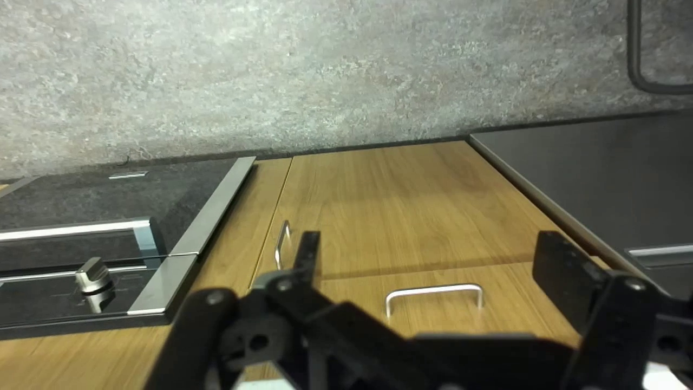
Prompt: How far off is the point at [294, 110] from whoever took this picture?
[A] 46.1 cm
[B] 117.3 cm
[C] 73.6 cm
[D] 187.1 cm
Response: B

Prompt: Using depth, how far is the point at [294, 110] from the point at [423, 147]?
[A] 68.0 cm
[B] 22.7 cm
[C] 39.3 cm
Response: C

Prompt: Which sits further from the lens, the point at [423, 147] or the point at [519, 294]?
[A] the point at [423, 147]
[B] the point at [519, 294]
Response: A

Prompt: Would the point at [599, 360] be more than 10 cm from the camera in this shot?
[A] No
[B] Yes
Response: A

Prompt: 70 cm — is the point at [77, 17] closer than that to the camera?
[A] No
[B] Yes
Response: A

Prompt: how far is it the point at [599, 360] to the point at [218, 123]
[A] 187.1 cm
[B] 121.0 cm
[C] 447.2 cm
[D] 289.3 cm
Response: B

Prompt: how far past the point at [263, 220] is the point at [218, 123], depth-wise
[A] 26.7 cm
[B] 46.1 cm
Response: B

